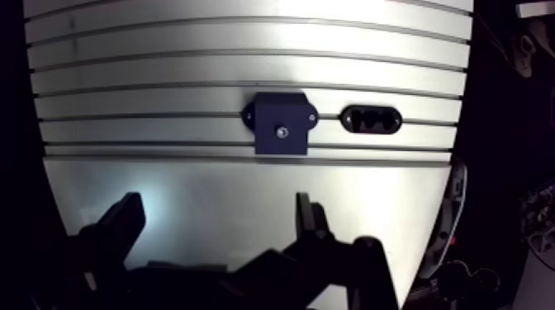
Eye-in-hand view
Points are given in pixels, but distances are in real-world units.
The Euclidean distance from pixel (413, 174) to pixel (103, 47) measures 22.7 in.
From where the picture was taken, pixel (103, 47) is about 17.4 in away.
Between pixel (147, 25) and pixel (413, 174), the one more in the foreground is pixel (147, 25).
